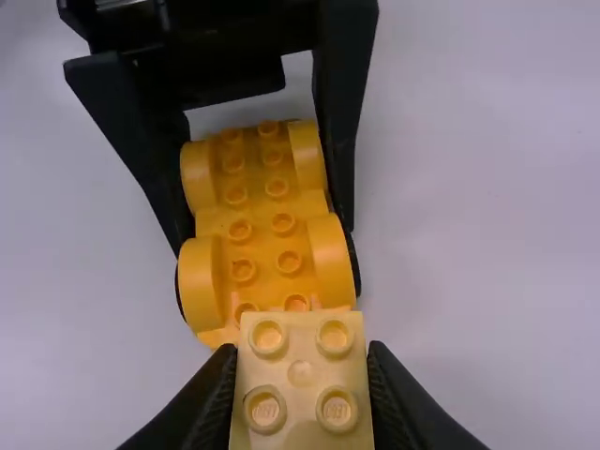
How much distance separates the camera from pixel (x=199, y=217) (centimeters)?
Around 14.0 centimeters.
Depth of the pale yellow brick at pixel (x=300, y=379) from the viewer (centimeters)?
8.9 centimeters or so.
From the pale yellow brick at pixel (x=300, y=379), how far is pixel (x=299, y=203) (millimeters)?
My estimate is 68 millimeters.
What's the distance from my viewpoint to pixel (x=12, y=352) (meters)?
Close to 0.146 meters.
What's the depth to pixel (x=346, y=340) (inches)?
3.7 inches, roughly.
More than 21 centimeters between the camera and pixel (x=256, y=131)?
Nope.
